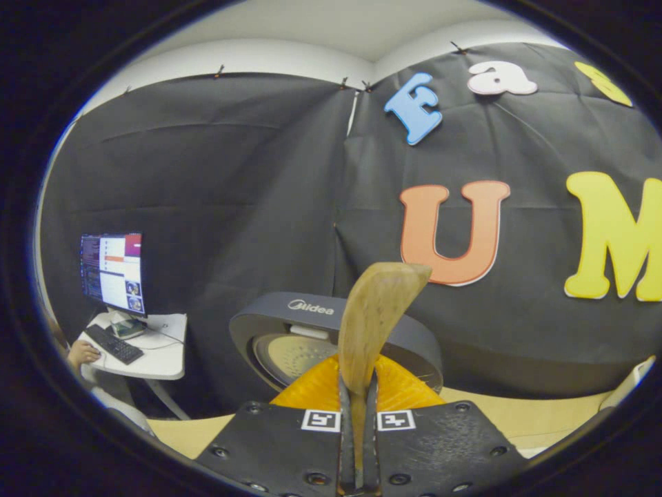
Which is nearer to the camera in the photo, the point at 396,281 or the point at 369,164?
the point at 396,281

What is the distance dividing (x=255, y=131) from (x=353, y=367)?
1.20 meters

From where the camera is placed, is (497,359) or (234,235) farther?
(234,235)

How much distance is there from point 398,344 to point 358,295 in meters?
0.07

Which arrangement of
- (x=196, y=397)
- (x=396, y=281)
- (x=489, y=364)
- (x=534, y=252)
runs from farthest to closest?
(x=196, y=397) → (x=489, y=364) → (x=534, y=252) → (x=396, y=281)

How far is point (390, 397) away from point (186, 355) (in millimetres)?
1145

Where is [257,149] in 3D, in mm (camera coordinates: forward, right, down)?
(980, -366, -556)

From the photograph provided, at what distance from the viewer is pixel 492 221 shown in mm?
447

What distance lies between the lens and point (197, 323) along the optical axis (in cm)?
86.9

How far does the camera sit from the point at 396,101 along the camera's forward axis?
0.74m

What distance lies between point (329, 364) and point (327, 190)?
0.96m

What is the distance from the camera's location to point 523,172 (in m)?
0.37

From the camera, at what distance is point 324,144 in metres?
1.00

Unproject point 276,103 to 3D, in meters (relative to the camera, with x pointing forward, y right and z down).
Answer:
(0.942, -0.308, -0.874)

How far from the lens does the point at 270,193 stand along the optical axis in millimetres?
940

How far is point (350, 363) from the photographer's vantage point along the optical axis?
9.1 cm

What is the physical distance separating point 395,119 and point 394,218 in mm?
474

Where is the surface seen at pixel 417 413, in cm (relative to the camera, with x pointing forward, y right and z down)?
(5.7, 3.0, 6.8)

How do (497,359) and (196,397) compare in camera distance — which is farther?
(196,397)

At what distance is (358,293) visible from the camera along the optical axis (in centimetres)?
9.1

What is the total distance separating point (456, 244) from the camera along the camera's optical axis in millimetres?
527

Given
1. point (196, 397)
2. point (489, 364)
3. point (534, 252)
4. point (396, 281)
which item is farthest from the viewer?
point (196, 397)

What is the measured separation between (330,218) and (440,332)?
26.98 inches
